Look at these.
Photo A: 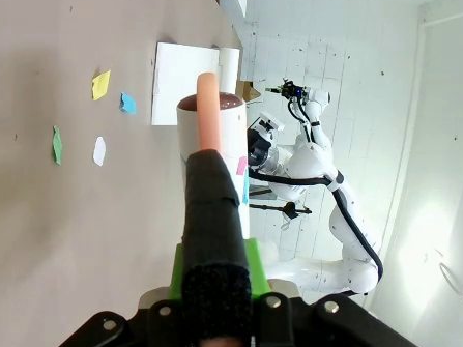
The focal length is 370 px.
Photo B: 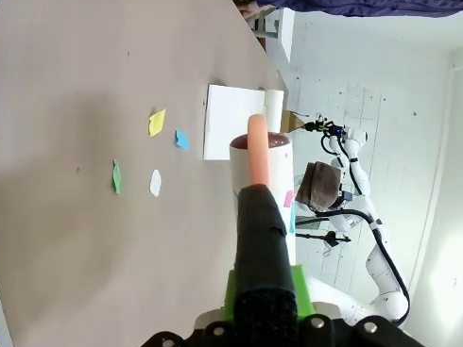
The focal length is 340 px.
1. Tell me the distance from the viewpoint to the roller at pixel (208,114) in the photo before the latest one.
0.18 metres, roughly.
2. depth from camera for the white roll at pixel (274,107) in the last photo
0.48 metres or so.
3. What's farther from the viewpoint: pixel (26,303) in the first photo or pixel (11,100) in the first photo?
Pixel (26,303) in the first photo is the more distant one.
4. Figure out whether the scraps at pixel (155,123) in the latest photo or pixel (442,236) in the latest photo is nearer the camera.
That would be the scraps at pixel (155,123) in the latest photo.
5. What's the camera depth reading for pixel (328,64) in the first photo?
3.98 metres, roughly.
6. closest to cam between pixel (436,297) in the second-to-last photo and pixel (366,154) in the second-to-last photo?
Going with pixel (436,297) in the second-to-last photo.
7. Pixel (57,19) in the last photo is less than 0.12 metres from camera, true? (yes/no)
no
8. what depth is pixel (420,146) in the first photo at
Looks like 3.66 metres.
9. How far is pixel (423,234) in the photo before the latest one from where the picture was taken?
Roughly 3.34 metres from the viewpoint.
